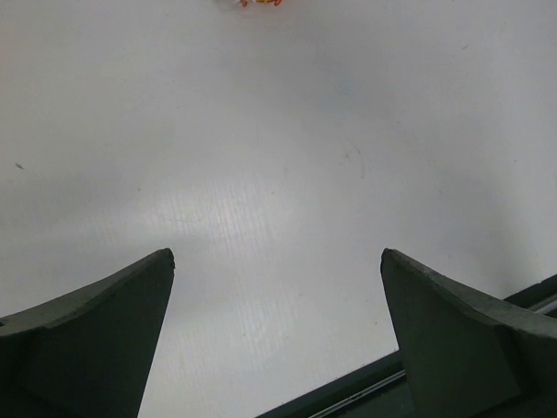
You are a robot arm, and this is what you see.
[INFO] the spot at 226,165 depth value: 34.0 centimetres
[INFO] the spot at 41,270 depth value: 28.2 centimetres
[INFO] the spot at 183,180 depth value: 32.5 centimetres
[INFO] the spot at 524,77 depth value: 52.7 centimetres
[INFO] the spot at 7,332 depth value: 6.5 centimetres
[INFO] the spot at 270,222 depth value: 35.5 centimetres
